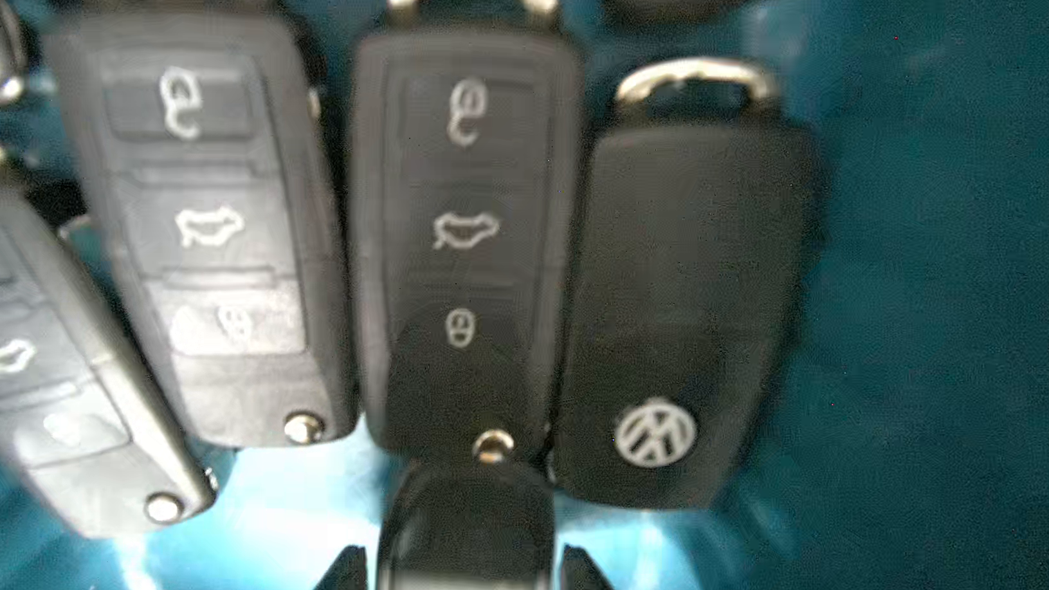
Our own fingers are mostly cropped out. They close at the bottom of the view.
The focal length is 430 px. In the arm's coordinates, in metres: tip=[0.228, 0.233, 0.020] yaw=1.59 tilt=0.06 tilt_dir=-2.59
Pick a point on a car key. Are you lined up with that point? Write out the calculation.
Car key: at (467, 574)
Where the gripper would land: (471, 565)
Error right in the picture ≈ -0.001 m
Error up in the picture ≈ 0.015 m (measured parallel to the ground, though from here the point appears below the landing spot)
Picture right, in the arm's axes = (cos(yaw), sin(yaw)) = (cos(1.59), sin(1.59)) = (-0.019, 1.000)
Picture up, in the arm's axes = (-sin(yaw), cos(yaw)) = (-1.000, -0.019)
Move = error right × picture right + error up × picture up = -0.001 × (-0.019, 1.000) + 0.015 × (-1.000, -0.019) = (-0.015, -0.001) m
Target = tip + move = (0.228, 0.233) + (-0.015, -0.001) = (0.213, 0.232) m
Length of the move = √((-0.015)² + (-0.001)²) = 0.015 m
Lined up (within 0.02 m)? 0.015 < 0.02, so yes
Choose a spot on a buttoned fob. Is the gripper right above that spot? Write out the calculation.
Buttoned fob: at (464, 233)
Where the gripper would land: (471, 565)
Error right in the picture ≈ -0.002 m
Error up in the picture ≈ 0.071 m
Picture right, in the arm's axes = (cos(yaw), sin(yaw)) = (cos(1.59), sin(1.59)) = (-0.019, 1.000)
Picture up, in the arm's axes = (-sin(yaw), cos(yaw)) = (-1.000, -0.019)
Move = error right × picture right + error up × picture up = -0.002 × (-0.019, 1.000) + 0.071 × (-1.000, -0.019) = (-0.071, -0.003) m
Target = tip + move = (0.228, 0.233) + (-0.071, -0.003) = (0.157, 0.230) m
Length of the move = √((-0.071)² + (-0.003)²) = 0.071 m
Lined up (within 0.02 m)? 0.071 ≥ 0.02, so no
